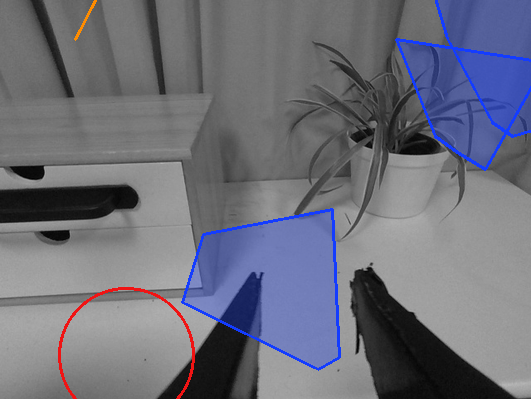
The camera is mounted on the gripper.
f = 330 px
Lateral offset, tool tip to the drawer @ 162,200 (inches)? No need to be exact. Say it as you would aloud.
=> five inches to the left
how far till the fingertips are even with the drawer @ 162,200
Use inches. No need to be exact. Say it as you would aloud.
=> nine inches
